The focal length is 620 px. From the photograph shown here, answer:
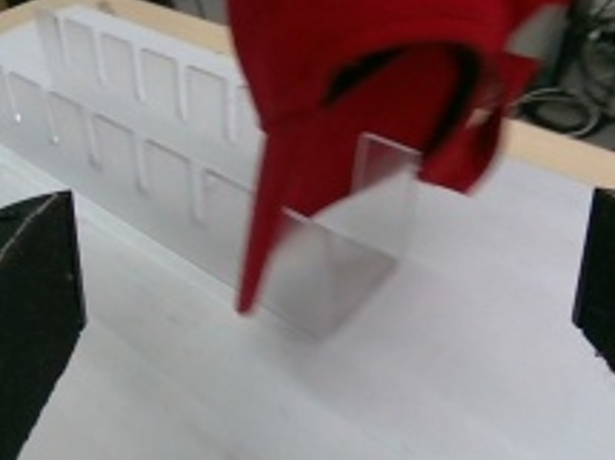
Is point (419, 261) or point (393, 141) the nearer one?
point (393, 141)

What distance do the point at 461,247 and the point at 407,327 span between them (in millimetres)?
62

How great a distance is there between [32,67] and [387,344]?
0.376 m

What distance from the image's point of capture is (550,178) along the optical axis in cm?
36.7

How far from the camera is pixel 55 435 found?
9.54 inches

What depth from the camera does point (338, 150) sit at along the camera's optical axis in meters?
0.285

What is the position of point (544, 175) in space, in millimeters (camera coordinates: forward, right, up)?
(369, 136, 32)

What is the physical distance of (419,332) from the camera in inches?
11.07

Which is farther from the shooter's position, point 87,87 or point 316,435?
point 87,87

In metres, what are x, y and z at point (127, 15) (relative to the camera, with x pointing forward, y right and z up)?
(0.607, -0.183, 0.217)

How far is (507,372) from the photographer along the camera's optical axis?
0.265 meters

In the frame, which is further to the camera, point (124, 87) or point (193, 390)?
point (124, 87)

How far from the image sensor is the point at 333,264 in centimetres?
24.6

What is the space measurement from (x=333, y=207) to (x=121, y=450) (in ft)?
0.468

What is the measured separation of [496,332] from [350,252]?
7.9 centimetres

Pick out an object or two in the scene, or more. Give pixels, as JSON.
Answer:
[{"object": "cap", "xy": [373, 15]}]

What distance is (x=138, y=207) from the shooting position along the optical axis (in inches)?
12.48

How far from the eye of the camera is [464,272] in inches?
12.19
